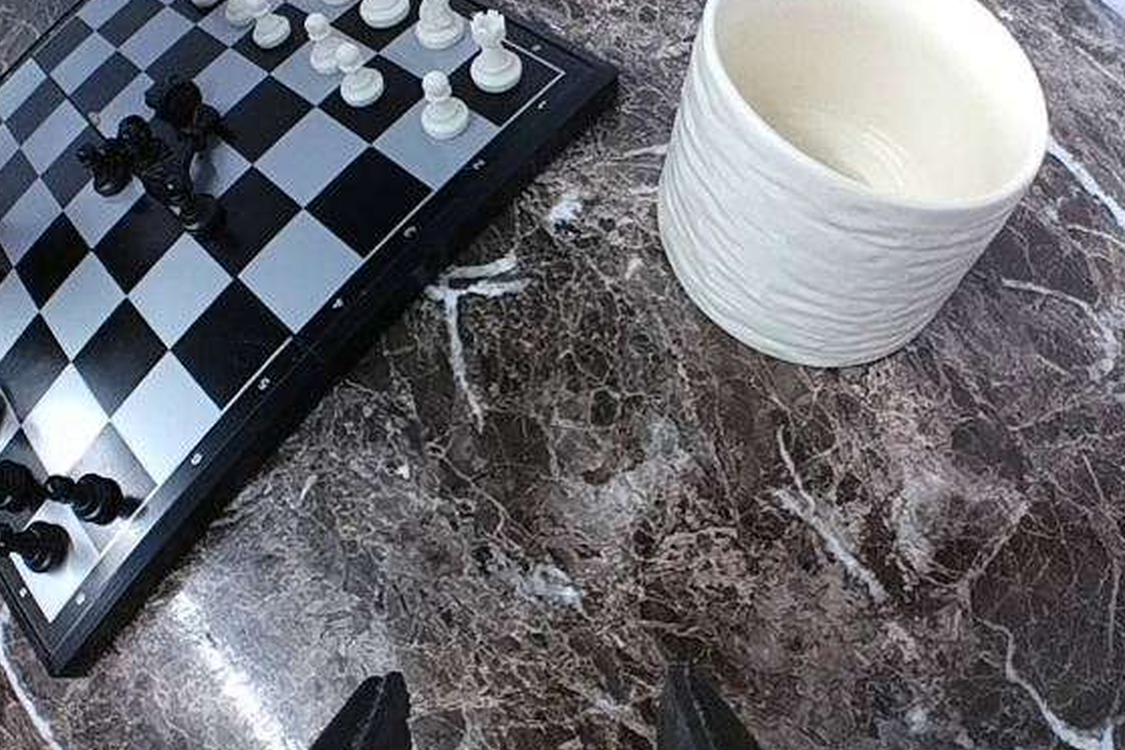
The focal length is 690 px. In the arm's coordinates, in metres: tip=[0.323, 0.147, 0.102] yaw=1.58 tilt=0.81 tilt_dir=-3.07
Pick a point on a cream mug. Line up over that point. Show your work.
Cream mug: pixel (861, 134)
Spot straight below the gripper: (555, 662)
Error right in the picture ~ 0.098 m
Error up in the picture ~ 0.149 m
Picture right, in the arm's axes = (cos(yaw), sin(yaw)) = (cos(1.58), sin(1.58)) = (-0.009, 1.000)
Picture up, in the arm's axes = (-sin(yaw), cos(yaw)) = (-1.000, -0.009)
Move = error right * picture right + error up * picture up = 0.098 * (-0.009, 1.000) + 0.149 * (-1.000, -0.009) = (-0.150, 0.097) m
Goal = tip + move = (0.323, 0.147) + (-0.150, 0.097) = (0.173, 0.244) m
Distance to move = sqrt((-0.150)**2 + 0.097**2) = 0.179 m
Already lined up (within 0.02 m)? 0.179 >= 0.02, so no
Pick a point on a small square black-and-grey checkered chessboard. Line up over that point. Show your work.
Small square black-and-grey checkered chessboard: pixel (154, 355)
Spot straight below the gripper: (555, 662)
Error right in the picture ~ -0.130 m
Error up in the picture ~ 0.088 m
Picture right, in the arm's axes = (cos(yaw), sin(yaw)) = (cos(1.58), sin(1.58)) = (-0.009, 1.000)
Picture up, in the arm's axes = (-sin(yaw), cos(yaw)) = (-1.000, -0.009)
Move = error right * picture right + error up * picture up = -0.130 * (-0.009, 1.000) + 0.088 * (-1.000, -0.009) = (-0.087, -0.131) m
Goal = tip + move = (0.323, 0.147) + (-0.087, -0.131) = (0.236, 0.016) m
Distance to move = sqrt((-0.087)**2 + (-0.131)**2) = 0.157 m
Already lined up (within 0.02 m)? 0.157 >= 0.02, so no
